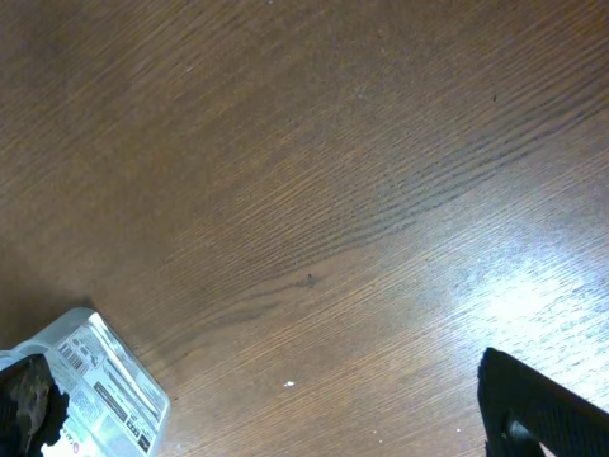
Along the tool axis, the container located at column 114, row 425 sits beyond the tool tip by 4.2 inches.
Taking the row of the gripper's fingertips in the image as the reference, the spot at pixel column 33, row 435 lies below it.
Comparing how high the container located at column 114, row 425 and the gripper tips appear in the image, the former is lower.
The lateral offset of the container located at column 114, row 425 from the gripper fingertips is 3.3 inches to the left.
